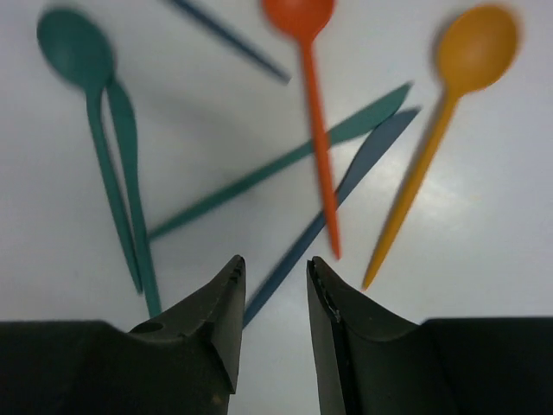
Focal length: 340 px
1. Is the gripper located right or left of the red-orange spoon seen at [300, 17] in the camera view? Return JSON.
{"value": "left"}
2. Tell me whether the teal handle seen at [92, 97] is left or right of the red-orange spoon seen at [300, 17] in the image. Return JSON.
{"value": "left"}
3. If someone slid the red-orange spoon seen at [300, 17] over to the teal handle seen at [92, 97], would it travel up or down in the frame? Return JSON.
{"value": "down"}
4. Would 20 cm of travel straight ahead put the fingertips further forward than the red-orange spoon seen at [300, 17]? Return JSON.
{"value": true}
